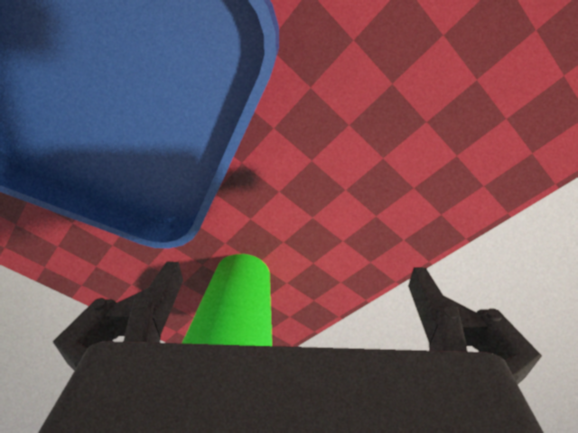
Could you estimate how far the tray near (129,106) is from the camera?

Approximately 9.4 inches.

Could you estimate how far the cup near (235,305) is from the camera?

Approximately 10.4 inches.

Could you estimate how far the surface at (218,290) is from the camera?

Approximately 11.1 inches.

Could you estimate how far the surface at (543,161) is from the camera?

Approximately 10.1 inches.

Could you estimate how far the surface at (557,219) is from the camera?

Approximately 49.1 inches.

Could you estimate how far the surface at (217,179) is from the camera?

Approximately 9.4 inches.

